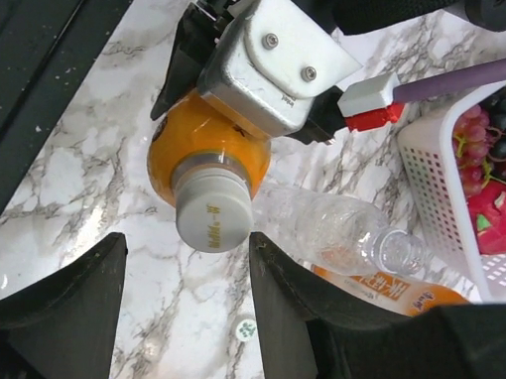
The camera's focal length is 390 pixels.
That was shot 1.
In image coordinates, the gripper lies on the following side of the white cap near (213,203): left.
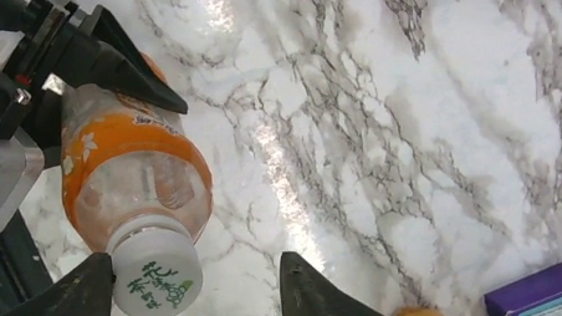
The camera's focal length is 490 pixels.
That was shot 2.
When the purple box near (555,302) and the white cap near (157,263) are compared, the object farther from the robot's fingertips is the purple box.
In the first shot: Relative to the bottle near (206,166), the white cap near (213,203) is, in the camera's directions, 0.2cm right, 1.4cm down and 1.0cm back.
